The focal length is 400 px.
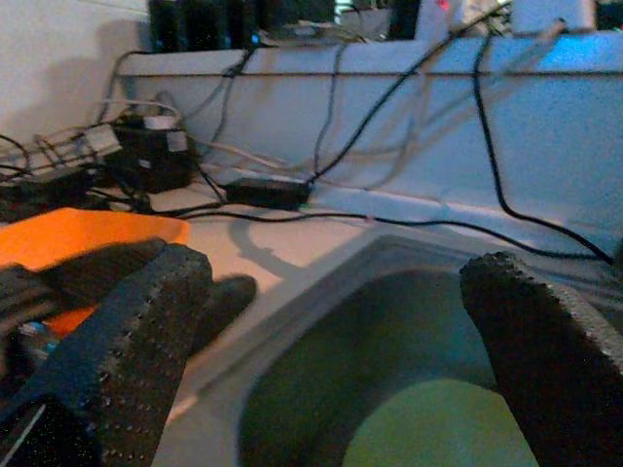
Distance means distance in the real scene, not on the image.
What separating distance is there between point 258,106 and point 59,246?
352 millimetres

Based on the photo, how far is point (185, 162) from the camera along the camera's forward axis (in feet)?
2.289

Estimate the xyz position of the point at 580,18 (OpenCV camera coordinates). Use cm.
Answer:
(23.9, -18.7, 34.6)

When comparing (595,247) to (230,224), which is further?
(230,224)

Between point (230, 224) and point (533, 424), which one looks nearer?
point (533, 424)

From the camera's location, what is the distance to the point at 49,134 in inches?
28.05

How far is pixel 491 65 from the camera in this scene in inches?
15.81

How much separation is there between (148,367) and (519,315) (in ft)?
0.238

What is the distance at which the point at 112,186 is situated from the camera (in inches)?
25.53

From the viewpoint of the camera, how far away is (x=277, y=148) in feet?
2.006

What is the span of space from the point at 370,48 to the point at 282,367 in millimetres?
383

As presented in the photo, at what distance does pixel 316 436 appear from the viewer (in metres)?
0.340

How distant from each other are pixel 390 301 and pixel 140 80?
677mm

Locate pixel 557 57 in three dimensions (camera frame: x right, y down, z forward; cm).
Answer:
(23.4, -16.4, 37.1)

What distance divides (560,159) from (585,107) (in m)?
0.053

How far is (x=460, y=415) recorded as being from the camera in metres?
0.406

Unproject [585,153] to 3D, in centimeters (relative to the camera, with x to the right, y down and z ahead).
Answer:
(27.4, -7.6, 38.9)

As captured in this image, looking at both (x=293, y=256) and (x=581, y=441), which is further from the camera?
(x=293, y=256)

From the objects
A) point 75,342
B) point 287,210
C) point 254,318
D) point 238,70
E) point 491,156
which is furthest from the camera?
point 287,210

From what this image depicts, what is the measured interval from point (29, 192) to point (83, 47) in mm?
394

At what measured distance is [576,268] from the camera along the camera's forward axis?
0.404 m

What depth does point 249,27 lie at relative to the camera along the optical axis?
65.6 centimetres

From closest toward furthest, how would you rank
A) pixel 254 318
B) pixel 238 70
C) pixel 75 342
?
pixel 75 342, pixel 254 318, pixel 238 70
